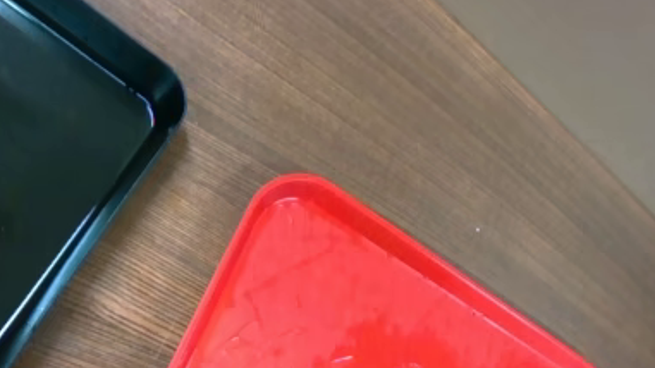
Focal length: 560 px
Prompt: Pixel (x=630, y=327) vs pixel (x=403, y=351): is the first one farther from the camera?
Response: Yep

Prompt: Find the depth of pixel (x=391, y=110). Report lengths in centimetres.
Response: Somewhere near 46.3 cm.

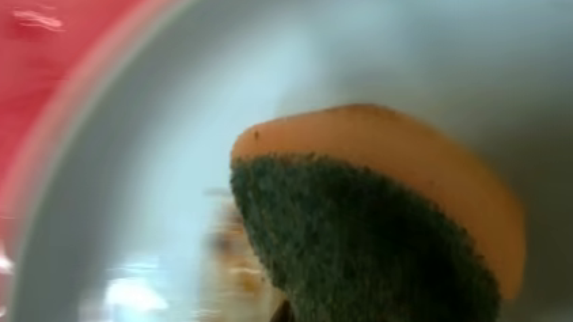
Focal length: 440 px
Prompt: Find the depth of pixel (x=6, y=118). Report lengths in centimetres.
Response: Somewhere near 9.1 cm.

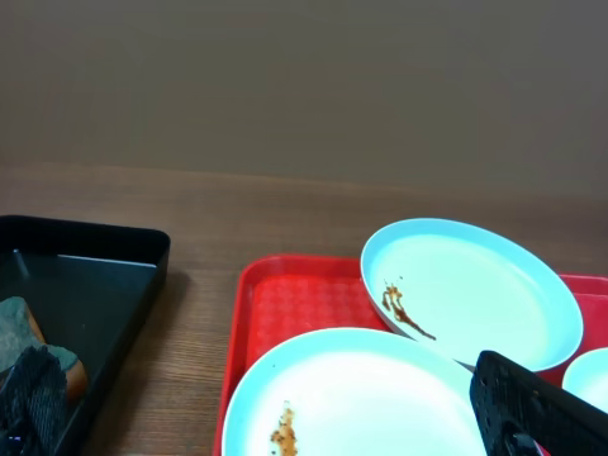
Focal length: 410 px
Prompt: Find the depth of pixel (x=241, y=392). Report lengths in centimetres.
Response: Somewhere near 26.3 cm.

